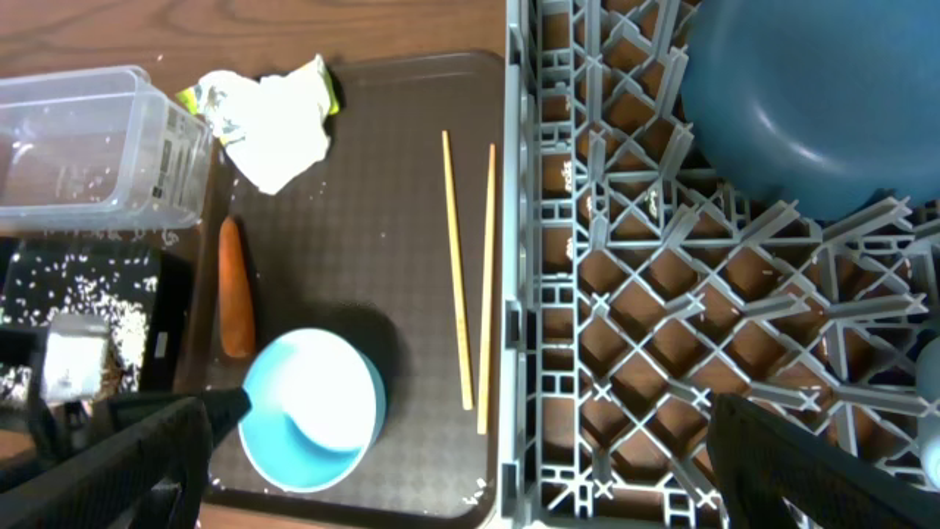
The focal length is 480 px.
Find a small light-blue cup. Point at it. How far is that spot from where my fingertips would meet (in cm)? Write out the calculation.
Where the fingertips would meet: pixel (464, 437), depth ≈ 9.5 cm
Small light-blue cup: pixel (312, 423), depth ≈ 40.7 cm
Ahead = object depth − fingertip depth = 40.7 − 9.5 = 31.2 cm
Right of the fingertips ≈ -13.1 cm
Down from the fingertips ≈ 10.4 cm
Total distance = √(ahead² + right² + down²) = √(31.2² + (-13.1)² + 10.4²) = 35.4 cm
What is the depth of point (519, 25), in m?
0.326
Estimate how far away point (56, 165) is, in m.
0.548
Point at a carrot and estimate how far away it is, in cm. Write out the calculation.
Position in the image: (237, 315)
Edge pixels: (230, 218), (239, 357)
Size in pixels = √((239 − 230)² + (357 − 218)²) = 139 px
True size ≈ 13.4 cm
Distance = focal length × true size ÷ size in pixels = 480 × 13.4 ÷ 139 = 46.3 cm
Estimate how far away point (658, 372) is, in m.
0.339
